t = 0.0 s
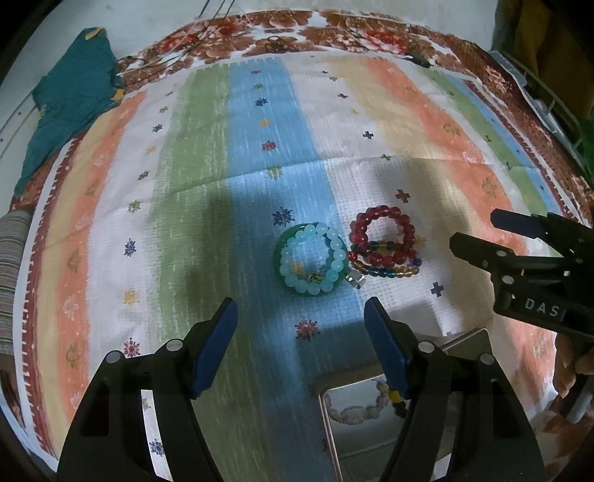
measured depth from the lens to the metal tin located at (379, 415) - 158 millimetres
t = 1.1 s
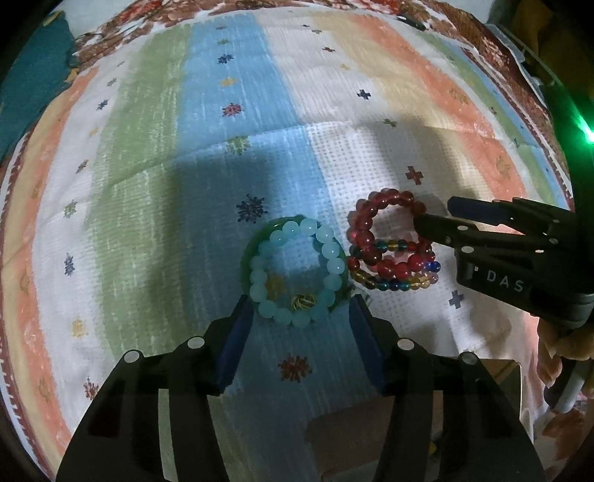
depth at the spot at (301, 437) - 121 millimetres
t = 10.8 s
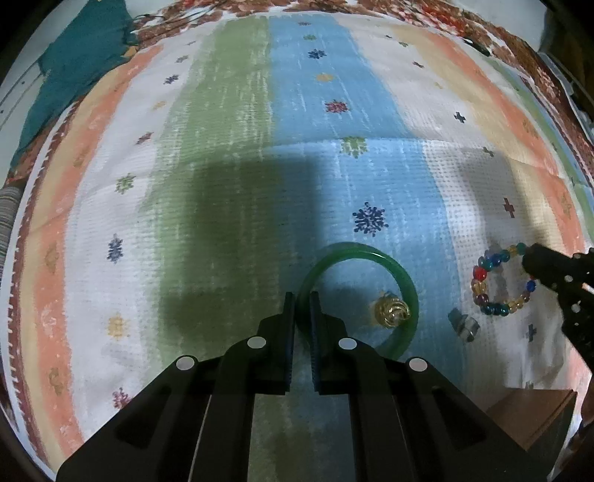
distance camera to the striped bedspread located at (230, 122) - 169 millimetres
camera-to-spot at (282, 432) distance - 99 millimetres
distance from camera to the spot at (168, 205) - 143 millimetres
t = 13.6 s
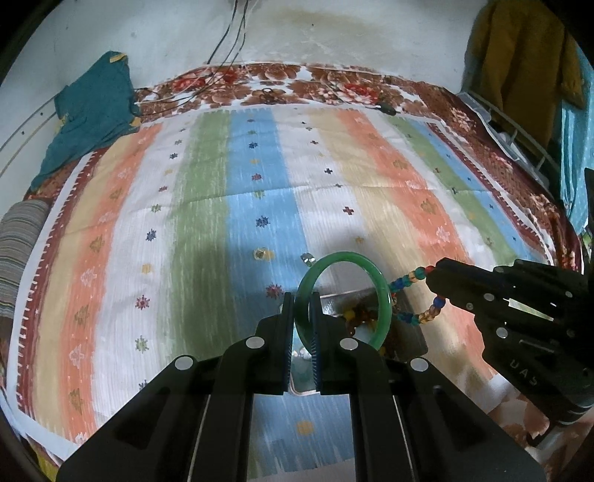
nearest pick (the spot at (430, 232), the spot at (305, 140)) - the spot at (430, 232)
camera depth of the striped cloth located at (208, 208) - 358 millimetres
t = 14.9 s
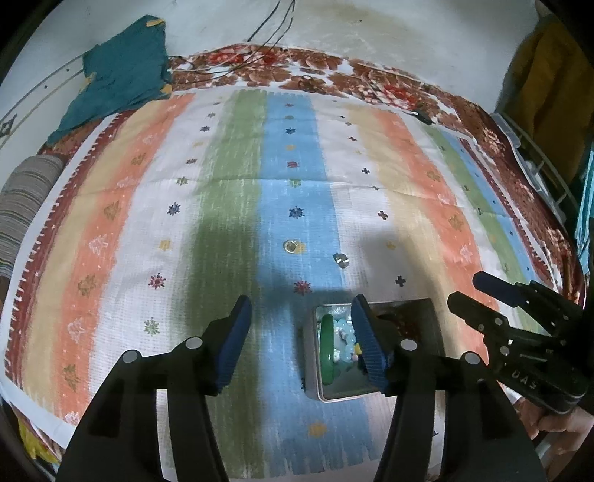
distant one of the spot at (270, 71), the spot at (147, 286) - the spot at (270, 71)
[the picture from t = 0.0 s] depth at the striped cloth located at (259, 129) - 295 millimetres
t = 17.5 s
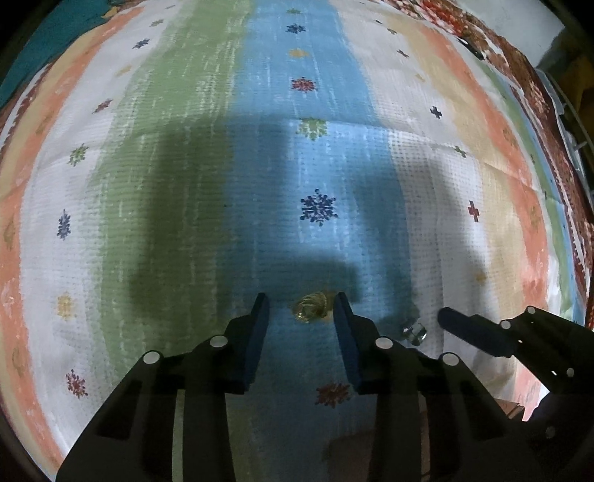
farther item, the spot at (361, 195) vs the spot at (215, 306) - the spot at (361, 195)
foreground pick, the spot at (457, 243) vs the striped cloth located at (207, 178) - the striped cloth located at (207, 178)
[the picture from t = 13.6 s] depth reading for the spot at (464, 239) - 378 millimetres
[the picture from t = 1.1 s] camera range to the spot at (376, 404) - 132 millimetres
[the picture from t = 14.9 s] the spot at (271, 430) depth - 175 millimetres
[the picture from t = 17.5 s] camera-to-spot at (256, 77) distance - 149 millimetres
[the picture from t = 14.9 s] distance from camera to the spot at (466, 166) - 560 millimetres
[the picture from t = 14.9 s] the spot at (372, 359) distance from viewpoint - 80 millimetres
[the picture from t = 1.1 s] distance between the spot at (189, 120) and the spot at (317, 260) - 181 millimetres
